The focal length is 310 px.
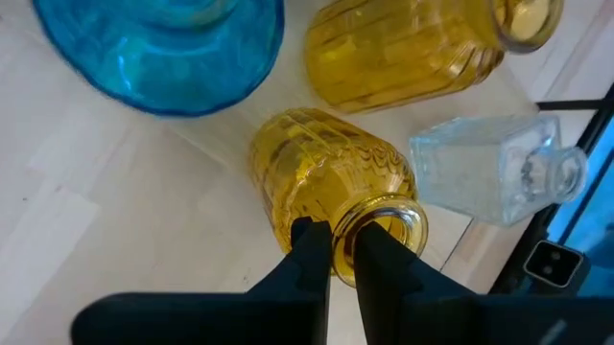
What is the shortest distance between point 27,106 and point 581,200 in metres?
0.555

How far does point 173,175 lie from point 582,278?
406mm

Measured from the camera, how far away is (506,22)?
0.100 meters

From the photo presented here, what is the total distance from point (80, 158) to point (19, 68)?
0.055m

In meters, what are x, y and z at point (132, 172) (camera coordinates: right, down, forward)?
(-0.112, -0.002, 0.196)

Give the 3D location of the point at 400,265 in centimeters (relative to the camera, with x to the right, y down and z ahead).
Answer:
(2.0, 2.0, 7.0)

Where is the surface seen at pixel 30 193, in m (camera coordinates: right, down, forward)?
(-0.161, 0.010, 0.178)

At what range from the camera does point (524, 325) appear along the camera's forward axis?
35 mm

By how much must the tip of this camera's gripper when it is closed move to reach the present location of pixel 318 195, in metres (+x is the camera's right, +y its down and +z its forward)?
(-0.007, -0.012, 0.001)

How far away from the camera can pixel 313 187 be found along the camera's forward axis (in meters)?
0.113

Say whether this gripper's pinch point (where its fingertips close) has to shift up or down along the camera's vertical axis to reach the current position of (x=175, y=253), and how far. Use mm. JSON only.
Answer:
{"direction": "down", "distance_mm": 35}

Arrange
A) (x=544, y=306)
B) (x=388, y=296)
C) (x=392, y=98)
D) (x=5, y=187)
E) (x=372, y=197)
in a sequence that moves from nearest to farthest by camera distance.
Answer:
1. (x=544, y=306)
2. (x=388, y=296)
3. (x=372, y=197)
4. (x=392, y=98)
5. (x=5, y=187)

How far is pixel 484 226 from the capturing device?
1.102 feet

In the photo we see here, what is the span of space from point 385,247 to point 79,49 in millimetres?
93

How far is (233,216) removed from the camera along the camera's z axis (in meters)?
0.226

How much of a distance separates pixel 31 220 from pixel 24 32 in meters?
0.105

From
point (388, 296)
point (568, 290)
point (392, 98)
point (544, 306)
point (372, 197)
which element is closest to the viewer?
point (544, 306)

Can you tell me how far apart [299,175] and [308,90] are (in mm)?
90

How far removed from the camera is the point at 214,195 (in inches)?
8.60

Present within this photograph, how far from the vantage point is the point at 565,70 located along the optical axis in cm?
35.0

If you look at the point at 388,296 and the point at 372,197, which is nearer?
the point at 388,296

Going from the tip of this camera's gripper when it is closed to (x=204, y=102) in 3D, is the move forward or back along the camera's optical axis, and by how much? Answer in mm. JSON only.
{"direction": "back", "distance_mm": 24}

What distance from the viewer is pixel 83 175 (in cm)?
18.6

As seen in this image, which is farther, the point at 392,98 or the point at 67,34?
the point at 392,98

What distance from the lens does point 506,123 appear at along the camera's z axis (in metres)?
0.181

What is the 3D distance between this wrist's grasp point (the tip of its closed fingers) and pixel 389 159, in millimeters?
32

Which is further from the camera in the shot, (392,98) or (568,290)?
(568,290)
